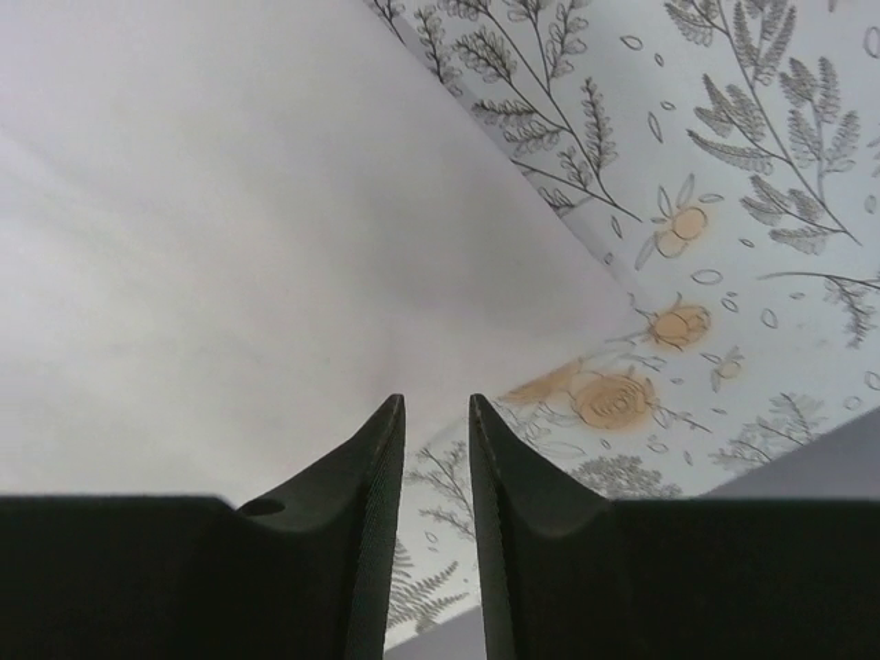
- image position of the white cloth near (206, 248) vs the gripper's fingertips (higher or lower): higher
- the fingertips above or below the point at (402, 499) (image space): above
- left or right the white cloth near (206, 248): left
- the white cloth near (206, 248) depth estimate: 17.4 cm
